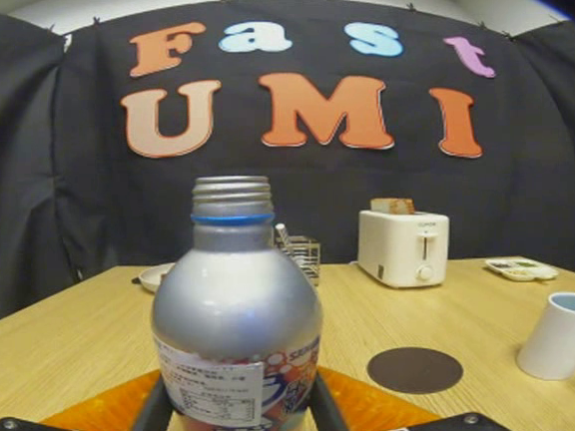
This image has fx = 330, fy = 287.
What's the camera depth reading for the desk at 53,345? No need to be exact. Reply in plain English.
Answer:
275 mm.
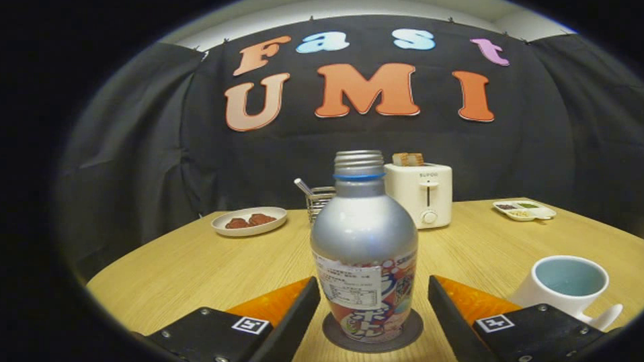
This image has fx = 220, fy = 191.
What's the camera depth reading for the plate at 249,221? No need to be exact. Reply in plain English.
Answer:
550 mm.
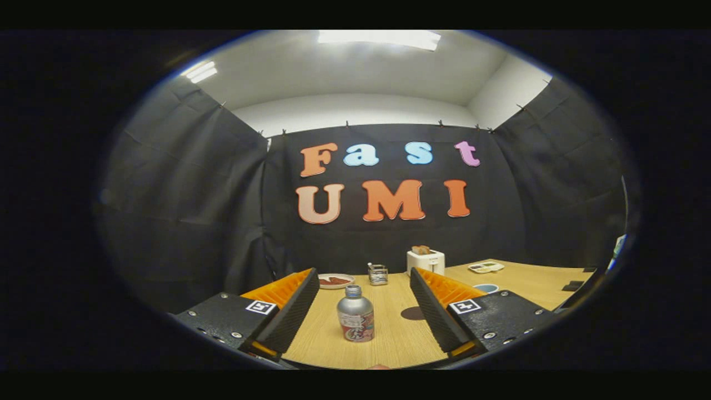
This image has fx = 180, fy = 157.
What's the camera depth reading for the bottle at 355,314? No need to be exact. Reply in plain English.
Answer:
287 mm.
